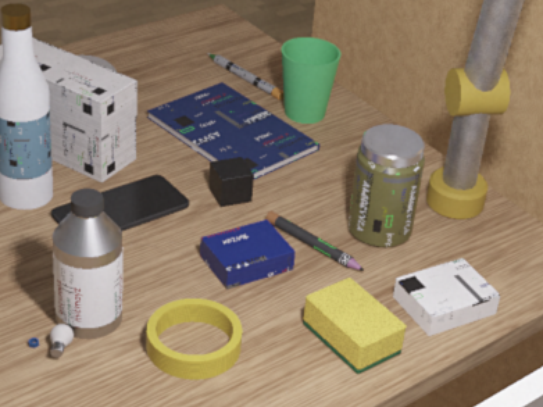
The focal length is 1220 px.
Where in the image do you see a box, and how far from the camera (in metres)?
(82, 110), 1.395 metres

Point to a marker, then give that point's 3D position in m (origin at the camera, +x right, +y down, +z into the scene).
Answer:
(247, 77), at (-0.031, -0.169, 1.644)

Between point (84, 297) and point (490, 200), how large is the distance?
0.535 meters

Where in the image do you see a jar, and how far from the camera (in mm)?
(386, 185), 1317 mm

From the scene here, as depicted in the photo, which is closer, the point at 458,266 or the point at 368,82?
the point at 458,266

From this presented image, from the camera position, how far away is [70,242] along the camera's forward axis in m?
1.159

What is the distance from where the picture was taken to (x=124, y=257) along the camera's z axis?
1326 millimetres

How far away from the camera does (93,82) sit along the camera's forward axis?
55.33 inches

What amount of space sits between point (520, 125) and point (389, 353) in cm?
59.0

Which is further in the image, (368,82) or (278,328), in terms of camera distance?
(368,82)

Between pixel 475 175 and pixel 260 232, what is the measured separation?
0.271m

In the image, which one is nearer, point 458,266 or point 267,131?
point 458,266

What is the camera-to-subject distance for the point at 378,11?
1.860m

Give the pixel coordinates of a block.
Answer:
(231, 181)

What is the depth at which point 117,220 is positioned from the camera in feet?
4.482

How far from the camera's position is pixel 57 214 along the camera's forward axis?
1366mm

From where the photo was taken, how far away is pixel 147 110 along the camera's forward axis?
155.5 cm

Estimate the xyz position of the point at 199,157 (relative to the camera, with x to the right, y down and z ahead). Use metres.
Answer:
(-0.088, -0.056, 1.495)

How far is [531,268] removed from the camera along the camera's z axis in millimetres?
1362

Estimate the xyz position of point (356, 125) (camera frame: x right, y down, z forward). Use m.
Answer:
(0.110, -0.101, 1.583)

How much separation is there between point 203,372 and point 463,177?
41.7 cm
